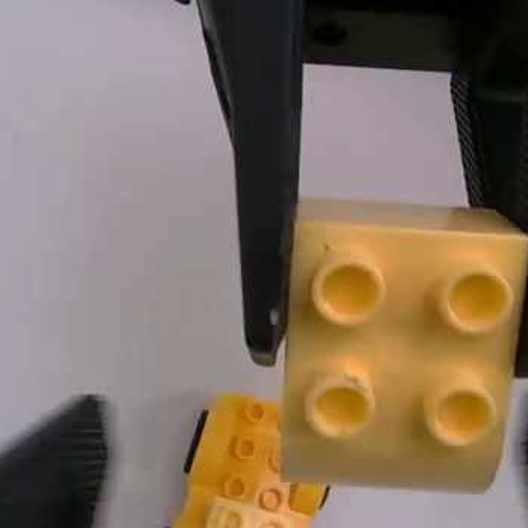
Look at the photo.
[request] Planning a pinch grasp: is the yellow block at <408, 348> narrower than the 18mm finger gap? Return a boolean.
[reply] false
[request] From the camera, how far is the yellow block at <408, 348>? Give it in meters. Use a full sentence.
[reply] The yellow block at <408, 348> has a depth from the camera of 0.080m.
